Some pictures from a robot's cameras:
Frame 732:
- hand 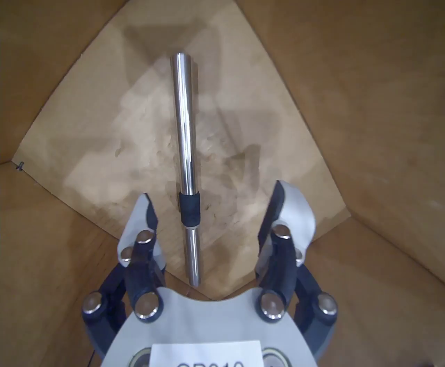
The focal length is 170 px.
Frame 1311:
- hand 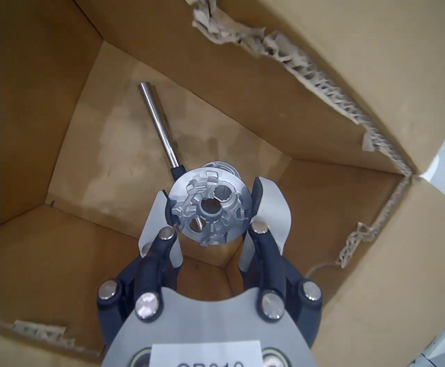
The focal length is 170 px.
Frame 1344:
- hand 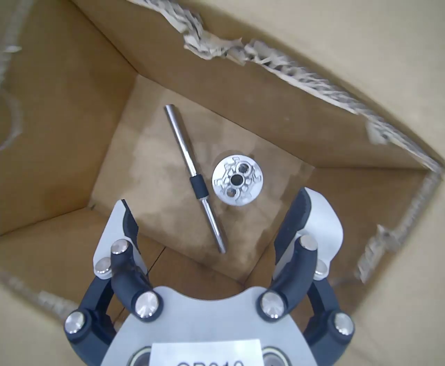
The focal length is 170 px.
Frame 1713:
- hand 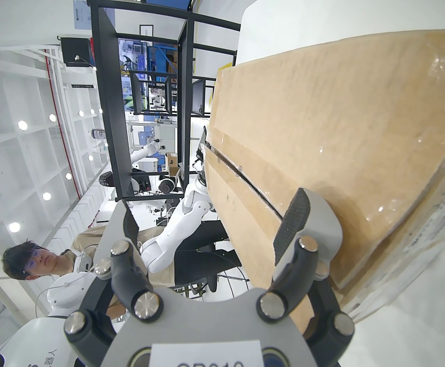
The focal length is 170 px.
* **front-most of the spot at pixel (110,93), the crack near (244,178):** The crack near (244,178).
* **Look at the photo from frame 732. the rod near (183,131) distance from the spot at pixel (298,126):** 10.5 cm.
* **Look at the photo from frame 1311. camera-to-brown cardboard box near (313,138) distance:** 16.5 cm.
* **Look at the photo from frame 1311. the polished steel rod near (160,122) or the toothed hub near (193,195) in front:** The toothed hub.
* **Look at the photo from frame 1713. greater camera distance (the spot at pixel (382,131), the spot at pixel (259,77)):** The spot at pixel (259,77).
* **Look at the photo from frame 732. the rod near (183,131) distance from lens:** 13.4 cm.
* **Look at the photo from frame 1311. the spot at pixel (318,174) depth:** 21.0 cm.
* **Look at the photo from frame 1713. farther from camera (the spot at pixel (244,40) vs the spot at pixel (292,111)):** The spot at pixel (244,40).
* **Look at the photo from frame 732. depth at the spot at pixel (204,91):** 13.8 cm.
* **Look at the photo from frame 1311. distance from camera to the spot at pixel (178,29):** 10.8 cm.
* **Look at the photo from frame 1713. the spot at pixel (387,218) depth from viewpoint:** 6.4 cm.
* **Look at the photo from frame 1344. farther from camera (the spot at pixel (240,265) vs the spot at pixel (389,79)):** The spot at pixel (240,265).
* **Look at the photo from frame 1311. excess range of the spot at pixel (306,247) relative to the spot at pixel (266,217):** 8.8 cm.
